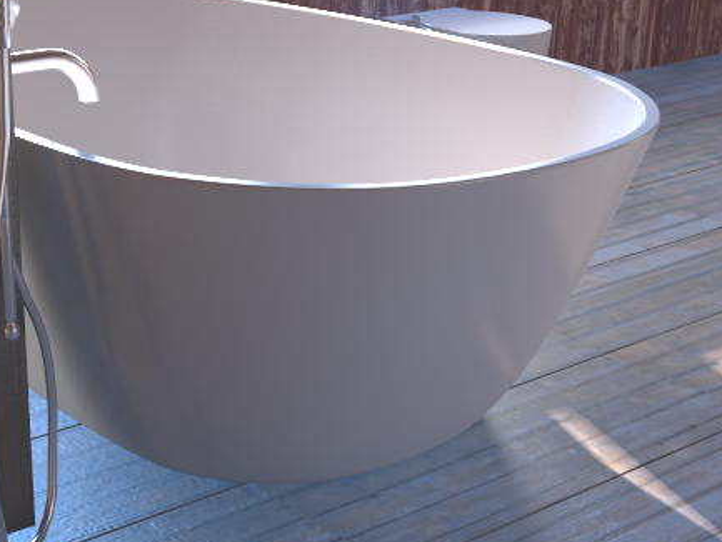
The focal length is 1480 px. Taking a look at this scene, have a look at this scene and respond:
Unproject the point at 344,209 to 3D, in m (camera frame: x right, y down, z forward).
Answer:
(-0.03, -0.09, 2.18)

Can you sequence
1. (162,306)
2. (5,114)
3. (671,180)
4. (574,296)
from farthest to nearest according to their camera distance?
(671,180) > (574,296) > (162,306) > (5,114)

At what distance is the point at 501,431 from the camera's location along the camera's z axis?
2924mm

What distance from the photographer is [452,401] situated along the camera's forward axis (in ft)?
8.54

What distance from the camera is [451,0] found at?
17.4 feet

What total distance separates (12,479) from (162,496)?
30 cm

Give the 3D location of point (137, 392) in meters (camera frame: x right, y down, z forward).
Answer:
(-0.38, 0.21, 2.51)

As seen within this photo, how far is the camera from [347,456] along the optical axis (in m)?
2.57

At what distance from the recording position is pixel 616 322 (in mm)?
3494

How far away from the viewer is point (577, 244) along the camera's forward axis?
2.54 meters

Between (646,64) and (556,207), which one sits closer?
(556,207)

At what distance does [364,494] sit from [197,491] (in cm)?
30

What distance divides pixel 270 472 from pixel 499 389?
1.49ft

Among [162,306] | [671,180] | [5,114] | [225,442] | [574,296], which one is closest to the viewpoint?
[5,114]

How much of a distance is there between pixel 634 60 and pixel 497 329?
149 inches

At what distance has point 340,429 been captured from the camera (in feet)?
8.19

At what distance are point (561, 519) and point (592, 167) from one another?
63 cm

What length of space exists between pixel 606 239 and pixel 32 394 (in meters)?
1.74

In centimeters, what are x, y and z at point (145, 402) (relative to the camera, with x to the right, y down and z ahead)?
(-37, 23, 252)

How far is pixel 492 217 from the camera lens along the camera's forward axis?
230 centimetres

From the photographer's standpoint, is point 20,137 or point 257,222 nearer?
point 257,222

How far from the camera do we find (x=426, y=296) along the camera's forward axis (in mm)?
2341

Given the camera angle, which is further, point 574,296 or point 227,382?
point 574,296
